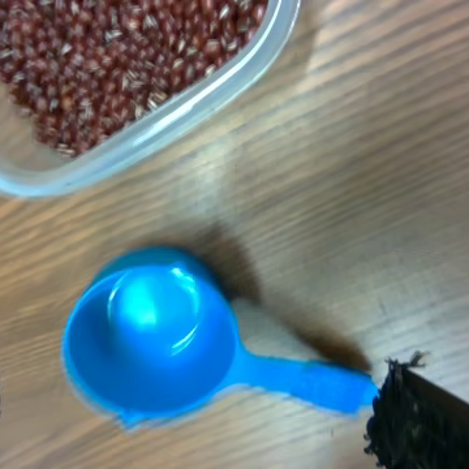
Left or right: where is the empty blue scoop located at x=156, y=336 relative to the jaws?
Relative to the end effector, the empty blue scoop located at x=156, y=336 falls on the left.

How far ahead along the tool axis is the empty blue scoop located at x=156, y=336 from the TCP (mm)?
In the pointing direction, the distance still to close between the jaws and the empty blue scoop located at x=156, y=336 is 136mm.

